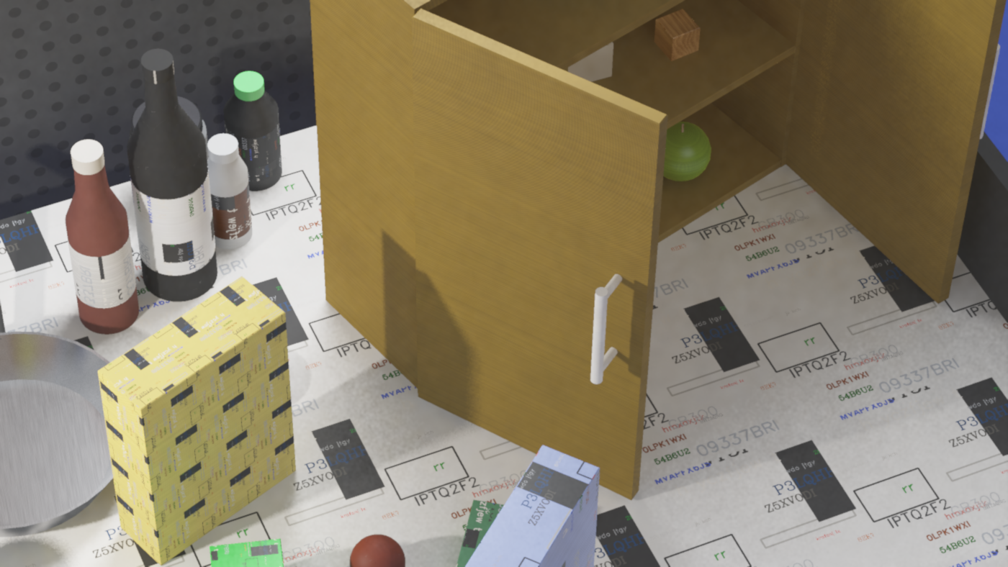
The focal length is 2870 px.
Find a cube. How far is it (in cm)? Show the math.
Position in the image: (677, 34)
Edges: (656, 43), (698, 26)
Span in pixels = √((698 - 656)² + (43 - 26)²) = 45 px
Real span ≈ 4.7 cm
Depth = focal length · real span / span in pixels = 2870 · 4.7 / 45 = 299.8 cm
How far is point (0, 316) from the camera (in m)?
2.81
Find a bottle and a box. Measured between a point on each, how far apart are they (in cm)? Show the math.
Bottle: pixel (171, 190), depth ≈ 276.5 cm
Box: pixel (199, 419), depth ≈ 257.3 cm
Offset across the image ≈ 21.7 cm
Depth offset = 276.5 - 257.3 = 19.2 cm
Straight-line distance = √(offset across the image² + depth offset²) = √(21.7² + 19.2²) = 29.0 cm
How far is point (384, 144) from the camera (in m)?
2.61
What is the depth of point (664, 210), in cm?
296.4
